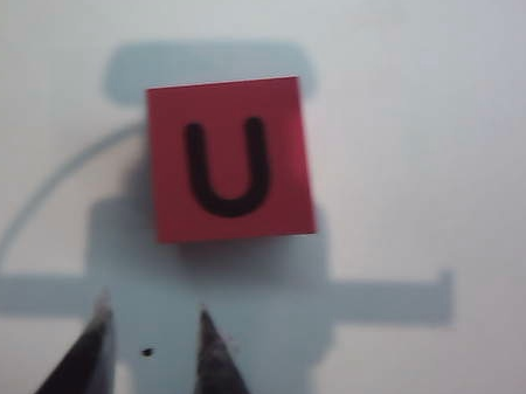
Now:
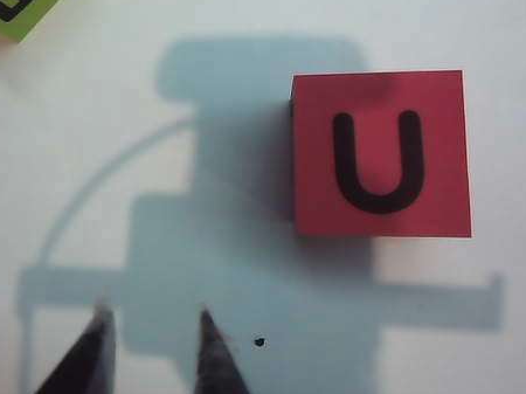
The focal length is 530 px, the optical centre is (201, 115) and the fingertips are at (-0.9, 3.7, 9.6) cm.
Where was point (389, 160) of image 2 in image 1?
[239, 165]
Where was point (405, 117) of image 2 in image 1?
[250, 124]
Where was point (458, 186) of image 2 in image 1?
[300, 186]
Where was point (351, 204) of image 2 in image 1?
[207, 210]
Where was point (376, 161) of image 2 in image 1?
[226, 168]
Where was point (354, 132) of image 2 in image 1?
[205, 141]
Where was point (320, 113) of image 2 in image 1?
[172, 125]
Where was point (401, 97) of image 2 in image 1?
[245, 105]
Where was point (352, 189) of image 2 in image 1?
[207, 197]
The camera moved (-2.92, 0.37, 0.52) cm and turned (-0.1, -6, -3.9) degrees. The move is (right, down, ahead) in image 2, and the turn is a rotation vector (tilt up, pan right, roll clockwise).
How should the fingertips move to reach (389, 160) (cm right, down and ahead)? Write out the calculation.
Same point in image 1: (239, 165)
Lens distortion: small
Without the rotation = (239, 165) rotated by (0.1, 6, 3.9) degrees = (292, 169)
Parallax in x = 292 - 389 = -97 px
Pixels from centre = 292 - 201 = 91 px
Depth = (focal length * move right - pixels from centre * move ahead) / parallax = (530 * (-2.92) - 91 * 0.52) / (-97) = (-1547.6 - 47.32) / (-97) = -1594.92 / (-97) = 16.4 cm
Right of the camera = (x - centre x) * depth / focal length = (389 - 201) * 16.4 / 530 = 5.8 cm
Down from the camera = (y - centre y) * depth / focal length = (160 - 115) * 16.4 / 530 = 1.4 cm
From the fingertips = (right, down, depth) - fingertips = (5.8, 1.4, 16.4) - (-0.9, 3.7, 9.6) = (6.7, -2.3, 6.8) cm
Between the fingers? no
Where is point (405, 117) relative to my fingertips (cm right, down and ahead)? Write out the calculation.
Same point in image 1: (250, 124)
Lens distortion: small
Without the rotation = (250, 124) rotated by (0.1, 6, 3.9) degrees = (306, 128)
Parallax in x = 306 - 405 = -99 px
Pixels from centre = 306 - 201 = 105 px
Depth = (focal length * move right - pixels from centre * move ahead) / parallax = (530 * (-2.92) - 105 * 0.52) / (-99) = (-1547.6 - 54.6) / (-99) = -1602.2 / (-99) = 16.2 cm
Right of the camera = (x - centre x) * depth / focal length = (405 - 201) * 16.2 / 530 = 6.2 cm
Down from the camera = (y - centre y) * depth / focal length = (117 - 115) * 16.2 / 530 = 0.1 cm
From the fingertips = (right, down, depth) - fingertips = (6.2, 0.1, 16.2) - (-0.9, 3.7, 9.6) = (7.1, -3.6, 6.6) cm
Between the fingers? no
